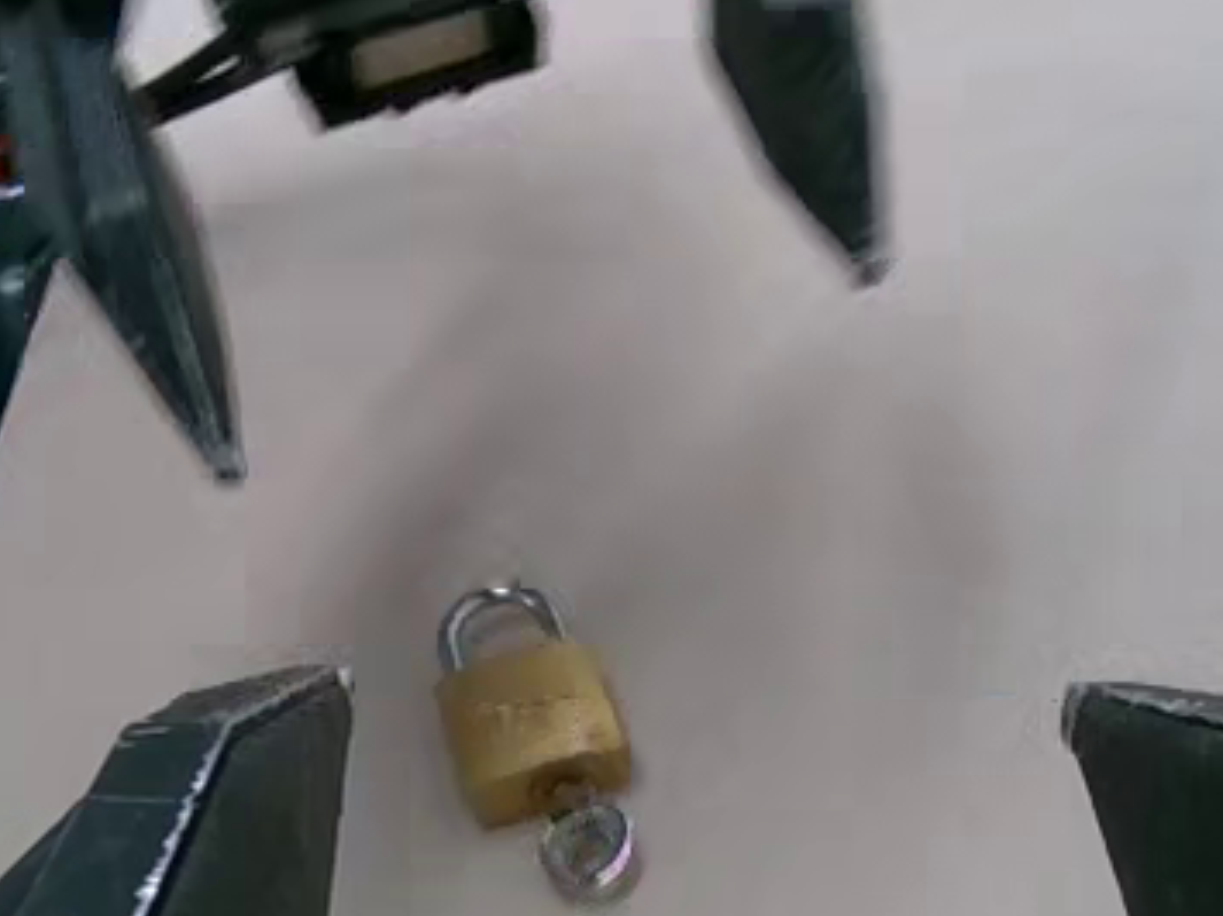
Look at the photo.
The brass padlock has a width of 2.5 cm.
